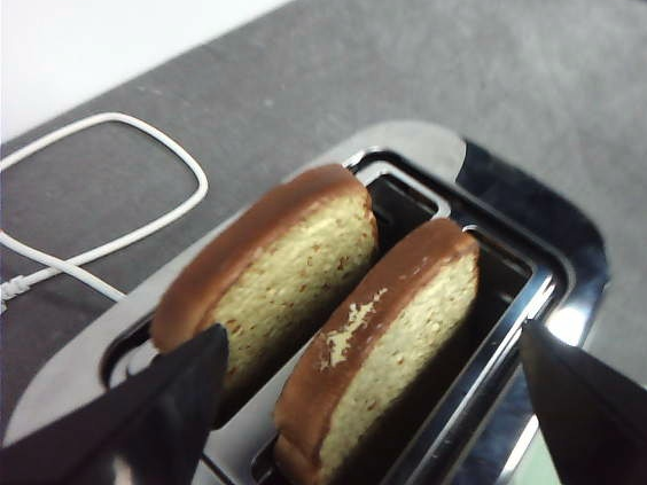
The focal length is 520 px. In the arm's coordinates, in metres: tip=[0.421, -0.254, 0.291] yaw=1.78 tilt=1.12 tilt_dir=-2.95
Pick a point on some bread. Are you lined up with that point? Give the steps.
Bread: at (394, 323)
Going straight down, the gripper lands at: (371, 475)
Offset right in the image ≈ 0.007 m
Offset up in the image ≈ 0.026 m
Image right, in the arm's axes = (cos(yaw), sin(yaw)) = (cos(1.78), sin(1.78)) = (-0.208, 0.978)
Image up, in the arm's axes = (-sin(yaw), cos(yaw)) = (-0.978, -0.208)
Move = offset right × image right + offset up × image up = 0.007 × (-0.208, 0.978) + 0.026 × (-0.978, -0.208) = (-0.027, 0.001) m
New position = tip + move = (0.421, -0.254) + (-0.027, 0.001) = (0.394, -0.253) m
Length of the move = √((-0.027)² + 0.001²) = 0.027 m
Lined up (within 0.02 m)? 0.027 ≥ 0.02, so no
